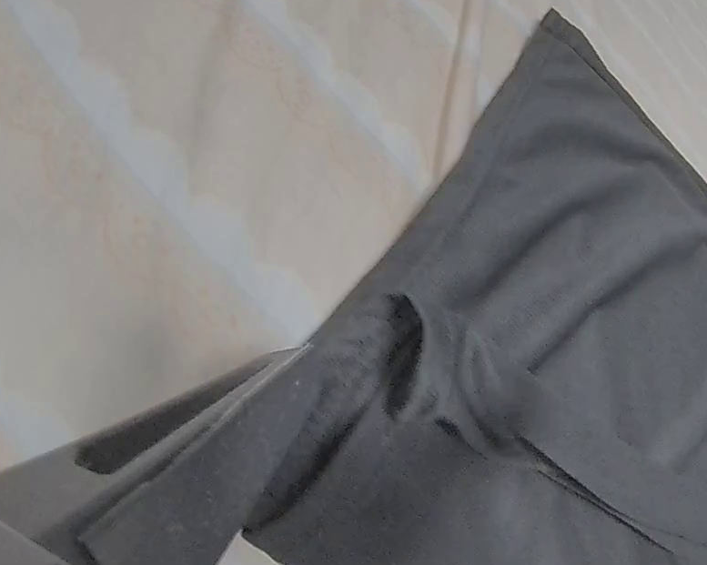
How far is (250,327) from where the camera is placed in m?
0.154

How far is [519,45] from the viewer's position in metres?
0.241

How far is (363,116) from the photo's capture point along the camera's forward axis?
0.613 ft

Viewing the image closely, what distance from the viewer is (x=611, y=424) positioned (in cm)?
19.2

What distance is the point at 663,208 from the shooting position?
0.249m

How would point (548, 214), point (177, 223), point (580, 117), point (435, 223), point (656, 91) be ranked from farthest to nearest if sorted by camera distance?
point (656, 91), point (580, 117), point (548, 214), point (435, 223), point (177, 223)

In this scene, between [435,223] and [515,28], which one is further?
[515,28]

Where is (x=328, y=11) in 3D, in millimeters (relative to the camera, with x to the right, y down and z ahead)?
(-17, -115, 190)

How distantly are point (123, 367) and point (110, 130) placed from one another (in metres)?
0.069

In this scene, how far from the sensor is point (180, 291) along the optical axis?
0.486 feet

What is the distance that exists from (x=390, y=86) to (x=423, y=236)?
70 mm

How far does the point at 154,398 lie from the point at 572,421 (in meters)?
0.141

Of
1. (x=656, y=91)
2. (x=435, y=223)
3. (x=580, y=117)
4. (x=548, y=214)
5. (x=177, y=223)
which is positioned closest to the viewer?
(x=177, y=223)

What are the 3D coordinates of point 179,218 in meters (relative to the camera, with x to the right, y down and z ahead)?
(-0.054, -0.017, 0.151)

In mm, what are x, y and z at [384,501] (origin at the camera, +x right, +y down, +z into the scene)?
(6, 65, 144)

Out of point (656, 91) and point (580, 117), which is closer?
point (580, 117)

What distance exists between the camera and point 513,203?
20.0 cm

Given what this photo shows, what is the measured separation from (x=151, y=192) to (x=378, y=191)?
3.13 inches

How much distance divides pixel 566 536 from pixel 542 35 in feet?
0.858

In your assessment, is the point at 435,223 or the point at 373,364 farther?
the point at 435,223

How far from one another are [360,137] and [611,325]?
144 mm

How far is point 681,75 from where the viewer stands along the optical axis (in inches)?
13.21

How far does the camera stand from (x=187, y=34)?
0.531 ft
